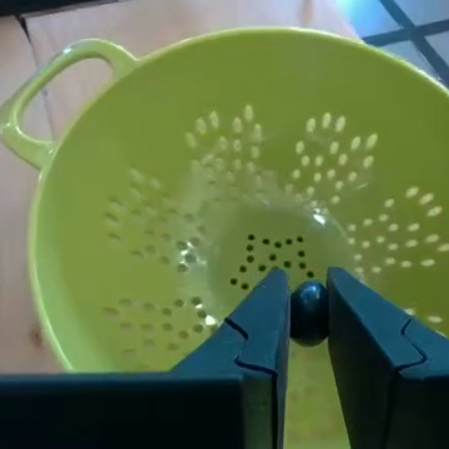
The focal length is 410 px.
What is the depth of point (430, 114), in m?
0.154
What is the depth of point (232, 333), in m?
0.069
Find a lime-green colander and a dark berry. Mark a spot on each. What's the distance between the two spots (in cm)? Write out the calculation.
Lime-green colander: pixel (291, 187), depth: about 18.8 cm
Dark berry: pixel (308, 303), depth: about 10.4 cm
Difference in the image plane: about 3.7 cm
Depth difference = 18.8 - 10.4 = 8.4 cm
Straight-line distance = sqrt(difference in the image plane^2 + depth difference^2) = sqrt(3.7^2 + 8.4^2) = 9.2 cm
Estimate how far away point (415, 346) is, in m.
0.065
